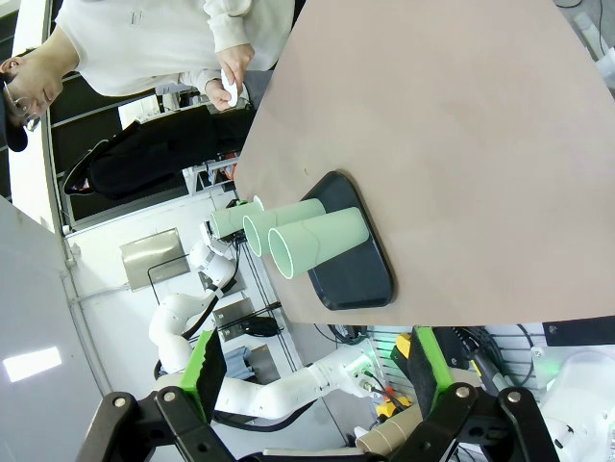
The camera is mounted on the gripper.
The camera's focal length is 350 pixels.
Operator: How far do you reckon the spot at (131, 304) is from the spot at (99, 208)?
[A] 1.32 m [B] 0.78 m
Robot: A
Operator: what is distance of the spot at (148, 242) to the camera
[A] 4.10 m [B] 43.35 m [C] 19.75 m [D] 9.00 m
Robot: A
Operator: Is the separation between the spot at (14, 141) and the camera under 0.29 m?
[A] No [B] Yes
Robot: A
